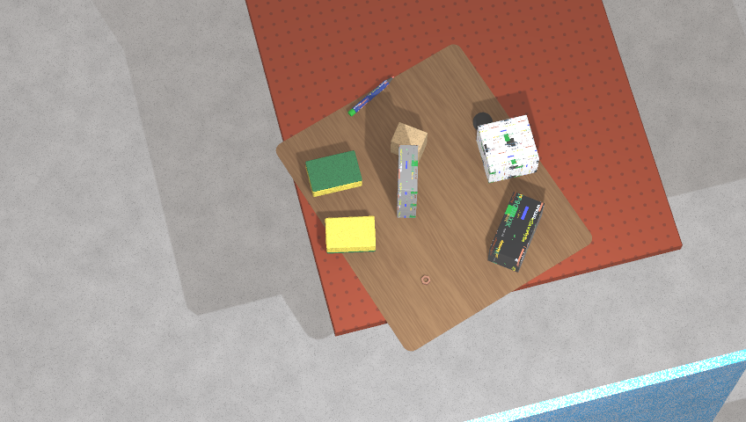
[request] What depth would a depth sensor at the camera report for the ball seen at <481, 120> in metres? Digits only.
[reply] 4.25
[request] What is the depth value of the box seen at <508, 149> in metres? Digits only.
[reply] 4.19
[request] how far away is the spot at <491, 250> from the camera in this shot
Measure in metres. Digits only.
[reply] 4.13
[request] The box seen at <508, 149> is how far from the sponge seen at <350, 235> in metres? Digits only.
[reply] 0.35
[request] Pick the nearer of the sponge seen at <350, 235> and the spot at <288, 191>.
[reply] sponge seen at <350, 235>
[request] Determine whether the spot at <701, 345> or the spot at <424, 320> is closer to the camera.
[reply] spot at <424, 320>
